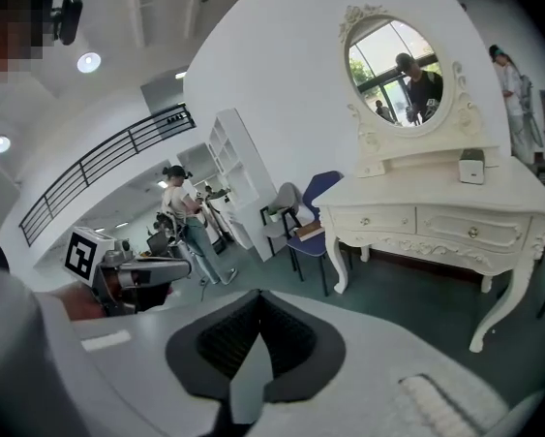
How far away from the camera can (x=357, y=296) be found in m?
0.902

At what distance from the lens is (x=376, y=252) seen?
1.062 m

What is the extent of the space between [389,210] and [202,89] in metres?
2.780

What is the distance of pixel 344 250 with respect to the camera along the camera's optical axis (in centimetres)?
137.1

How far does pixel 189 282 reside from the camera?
2.098 metres

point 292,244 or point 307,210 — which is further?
point 307,210

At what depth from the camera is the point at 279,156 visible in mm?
1413

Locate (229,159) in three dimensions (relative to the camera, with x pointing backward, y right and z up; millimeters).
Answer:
(-1778, -547, 773)

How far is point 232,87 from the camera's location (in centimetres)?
125.7

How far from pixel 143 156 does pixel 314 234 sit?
360.2 cm

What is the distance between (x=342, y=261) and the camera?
88.4 cm

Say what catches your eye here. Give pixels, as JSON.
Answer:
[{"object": "table", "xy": [435, 209]}]

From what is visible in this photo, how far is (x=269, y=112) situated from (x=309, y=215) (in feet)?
3.458

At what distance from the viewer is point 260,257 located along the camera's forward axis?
1961 millimetres

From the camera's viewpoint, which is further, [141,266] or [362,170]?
[362,170]

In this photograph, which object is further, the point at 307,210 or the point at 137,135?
the point at 137,135

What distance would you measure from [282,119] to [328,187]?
68.4cm

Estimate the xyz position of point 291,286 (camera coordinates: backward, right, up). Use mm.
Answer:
(-1270, 183, -622)
